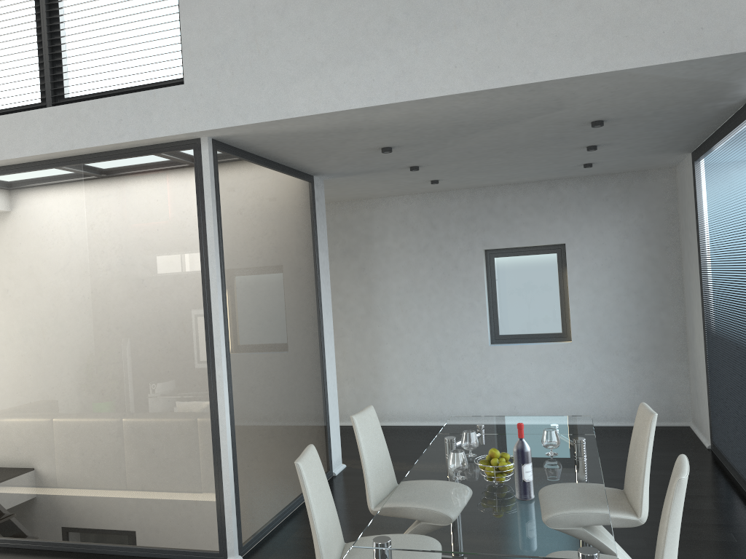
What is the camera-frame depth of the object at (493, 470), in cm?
303.0
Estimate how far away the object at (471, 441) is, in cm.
352.5
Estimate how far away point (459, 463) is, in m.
3.095
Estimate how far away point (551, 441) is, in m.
3.400
